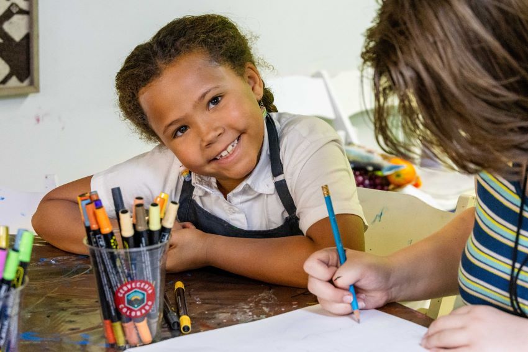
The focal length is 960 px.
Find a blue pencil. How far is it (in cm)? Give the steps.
Location: (339, 245)
Opposite edges: (324, 185), (358, 322)
Size in the image = √((358 − 324)² + (322 − 185)²) = 141 px
Real size ≈ 15.3 cm
Distance from the camera = focal length × real size / size in the image = 960 × 15.3 / 141 = 104.2 cm
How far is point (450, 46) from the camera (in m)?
0.828
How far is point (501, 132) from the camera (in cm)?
84.8
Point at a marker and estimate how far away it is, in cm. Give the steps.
Location: (105, 284)
Opposite edges: (91, 203), (118, 344)
Size in the image = √((118 − 91)² + (344 − 203)²) = 144 px
Real size ≈ 14.6 cm
Distance from the camera = focal length × real size / size in the image = 960 × 14.6 / 144 = 97.3 cm
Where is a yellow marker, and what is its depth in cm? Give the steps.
Location: (182, 307)
Opposite edges: (177, 281), (186, 333)
Size in the image = √((186 − 177)² + (333 − 281)²) = 53 px
Real size ≈ 5.8 cm
Distance from the camera = focal length × real size / size in the image = 960 × 5.8 / 53 = 105.1 cm
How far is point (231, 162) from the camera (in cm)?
131.7
